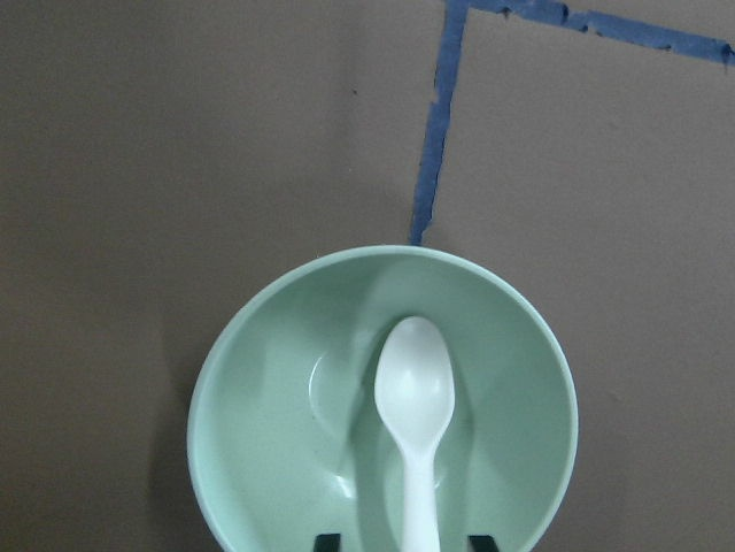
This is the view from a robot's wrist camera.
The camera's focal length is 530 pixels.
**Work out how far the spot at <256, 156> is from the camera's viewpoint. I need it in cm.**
22.3

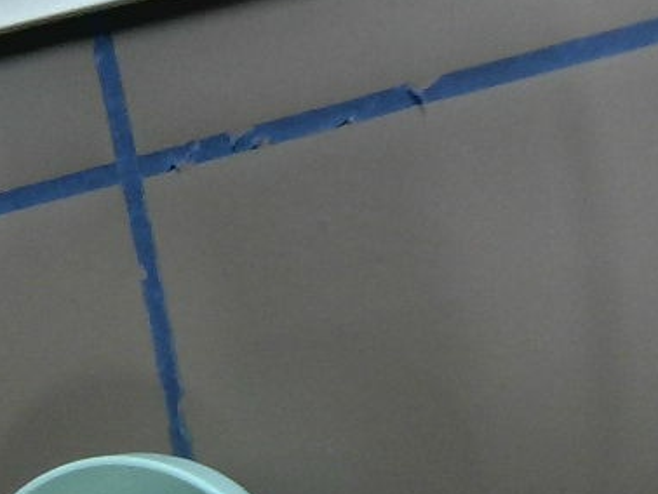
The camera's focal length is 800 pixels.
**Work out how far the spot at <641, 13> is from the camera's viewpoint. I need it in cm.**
30.5

